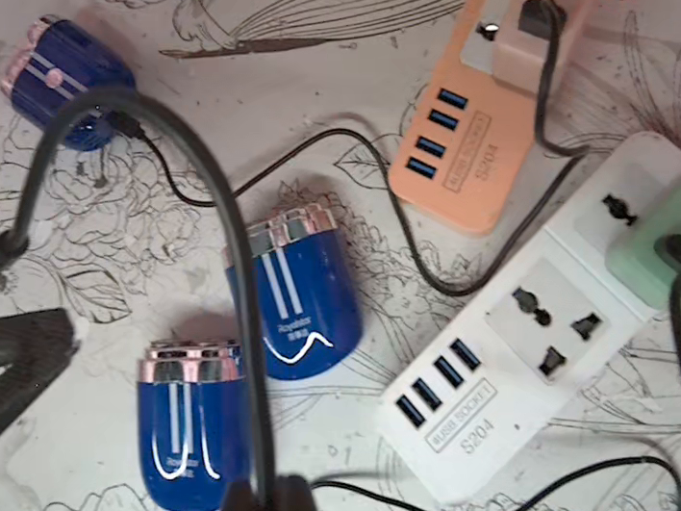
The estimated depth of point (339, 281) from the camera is 29.4 centimetres.
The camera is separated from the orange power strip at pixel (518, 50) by 23.4 centimetres.
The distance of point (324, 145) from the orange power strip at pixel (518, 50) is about 11.8 centimetres.
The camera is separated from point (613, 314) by 27.1 centimetres.
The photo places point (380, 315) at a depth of 31.8 centimetres.
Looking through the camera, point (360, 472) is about 31.9 centimetres away.
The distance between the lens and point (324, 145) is 32.7 centimetres.
